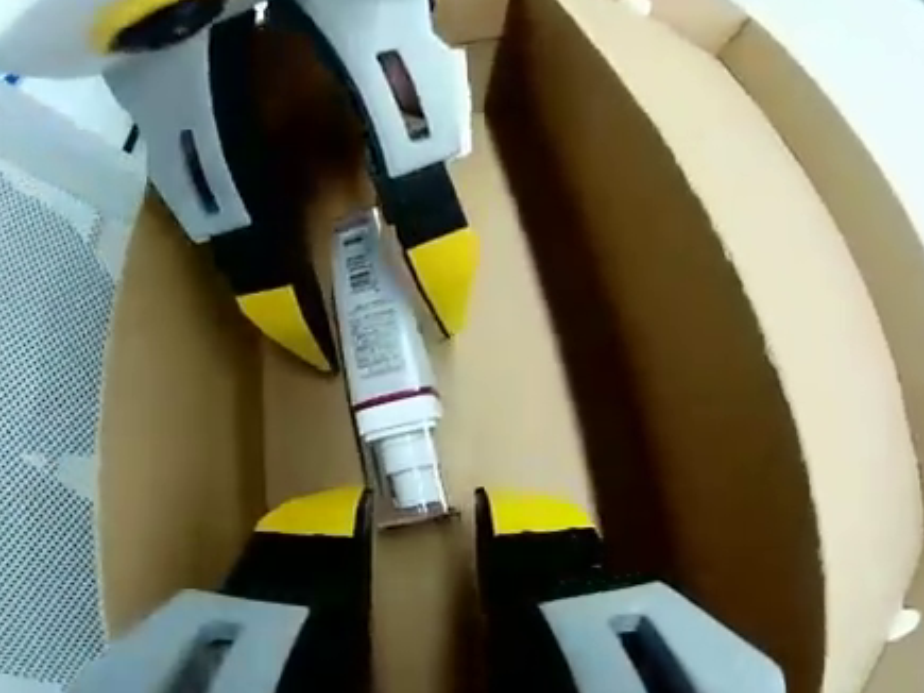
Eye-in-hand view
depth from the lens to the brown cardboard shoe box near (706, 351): 91 millimeters.
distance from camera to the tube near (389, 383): 137 millimeters.
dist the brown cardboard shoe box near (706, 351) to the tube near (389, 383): 92 millimeters.
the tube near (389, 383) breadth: 27 millimeters.
